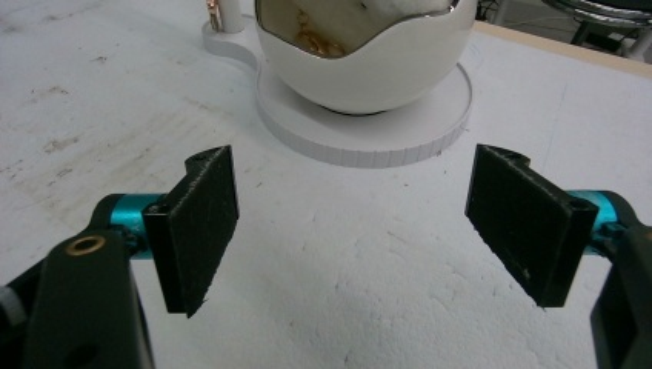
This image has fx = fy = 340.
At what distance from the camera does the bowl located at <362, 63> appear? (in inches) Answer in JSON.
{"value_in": 6.8}
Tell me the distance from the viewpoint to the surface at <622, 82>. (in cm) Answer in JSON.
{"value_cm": 28.5}
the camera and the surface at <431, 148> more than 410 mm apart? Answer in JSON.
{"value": false}
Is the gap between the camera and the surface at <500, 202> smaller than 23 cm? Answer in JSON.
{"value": true}
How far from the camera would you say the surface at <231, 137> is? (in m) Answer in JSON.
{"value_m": 0.235}
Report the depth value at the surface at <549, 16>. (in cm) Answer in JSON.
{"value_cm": 181.0}
